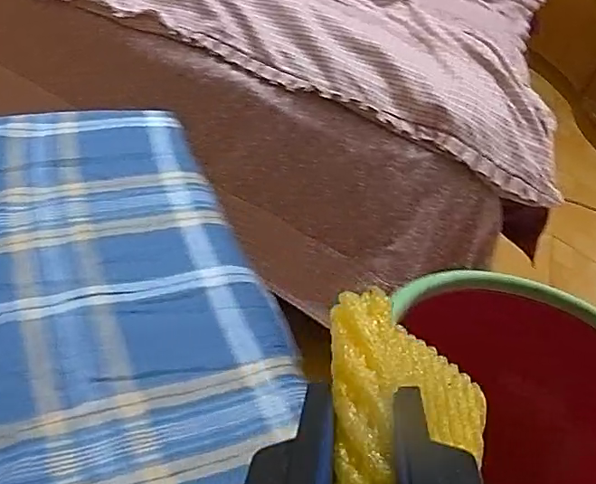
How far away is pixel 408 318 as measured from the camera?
1.050 ft

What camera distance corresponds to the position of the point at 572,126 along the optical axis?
2280mm

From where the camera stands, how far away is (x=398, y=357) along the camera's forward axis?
130mm

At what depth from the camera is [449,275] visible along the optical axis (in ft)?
1.123

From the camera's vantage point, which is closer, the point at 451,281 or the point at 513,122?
the point at 451,281

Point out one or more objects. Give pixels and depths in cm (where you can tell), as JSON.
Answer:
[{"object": "yellow foam net", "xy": [378, 384]}, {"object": "blue plaid table", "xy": [16, 249], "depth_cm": 28.4}]

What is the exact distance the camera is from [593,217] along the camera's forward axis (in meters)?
1.745

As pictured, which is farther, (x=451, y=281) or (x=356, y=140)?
(x=356, y=140)

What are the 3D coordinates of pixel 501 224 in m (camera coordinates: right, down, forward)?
(0.310, -0.028, 0.811)

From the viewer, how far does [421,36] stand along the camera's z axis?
0.809 meters

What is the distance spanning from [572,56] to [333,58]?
7.543 ft

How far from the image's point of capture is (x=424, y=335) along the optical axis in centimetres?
34.1

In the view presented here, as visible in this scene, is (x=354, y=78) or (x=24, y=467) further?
(x=354, y=78)

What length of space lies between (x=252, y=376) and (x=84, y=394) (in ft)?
0.277

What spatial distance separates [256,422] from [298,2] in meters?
0.663

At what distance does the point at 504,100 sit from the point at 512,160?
9.5 centimetres

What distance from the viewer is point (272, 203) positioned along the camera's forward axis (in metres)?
0.783

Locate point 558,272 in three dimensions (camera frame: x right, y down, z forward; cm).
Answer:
(72.2, 8.4, 142.9)
